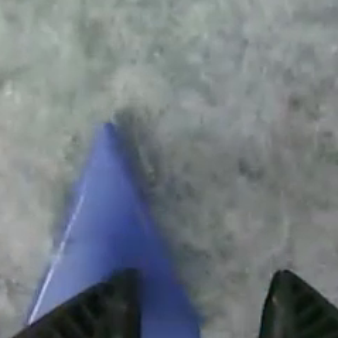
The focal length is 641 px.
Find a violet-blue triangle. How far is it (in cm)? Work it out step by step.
Pixel: (114, 241)
Edges: (43, 284), (161, 232)
Apparent size = √((161 - 43)² + (284 - 232)²) = 129 px
True size ≈ 2.4 cm
Distance from the camera = focal length · true size / apparent size = 641 · 2.4 / 129 = 11.9 cm
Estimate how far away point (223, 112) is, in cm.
12.3
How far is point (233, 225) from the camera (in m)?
0.13
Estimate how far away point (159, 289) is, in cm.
12.0
